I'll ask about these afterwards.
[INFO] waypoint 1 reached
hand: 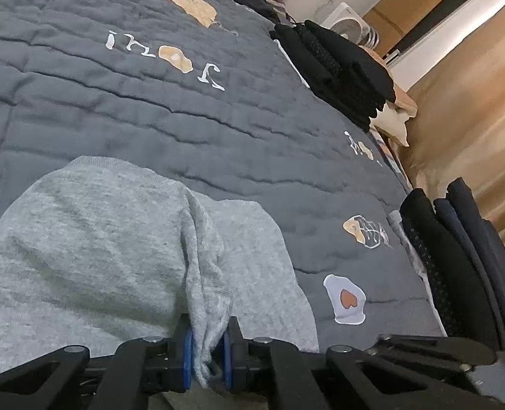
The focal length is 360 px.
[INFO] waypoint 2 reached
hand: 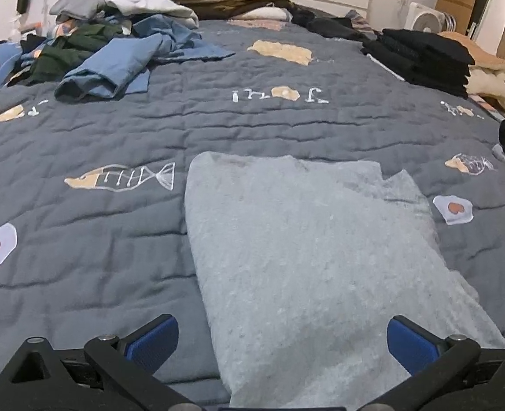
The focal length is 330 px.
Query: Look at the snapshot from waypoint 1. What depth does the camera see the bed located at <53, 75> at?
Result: 289 mm from the camera.
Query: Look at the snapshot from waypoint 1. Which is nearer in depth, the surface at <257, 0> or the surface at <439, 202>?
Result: The surface at <439, 202> is nearer the lens.
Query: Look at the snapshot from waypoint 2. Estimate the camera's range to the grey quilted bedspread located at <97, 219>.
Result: Roughly 308 mm from the viewpoint.
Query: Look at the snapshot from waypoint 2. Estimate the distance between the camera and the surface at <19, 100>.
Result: Depth: 533 mm.
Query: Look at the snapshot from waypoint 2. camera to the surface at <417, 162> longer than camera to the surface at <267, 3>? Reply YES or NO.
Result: NO
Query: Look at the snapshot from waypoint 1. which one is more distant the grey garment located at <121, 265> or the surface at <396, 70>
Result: It's the surface at <396, 70>.
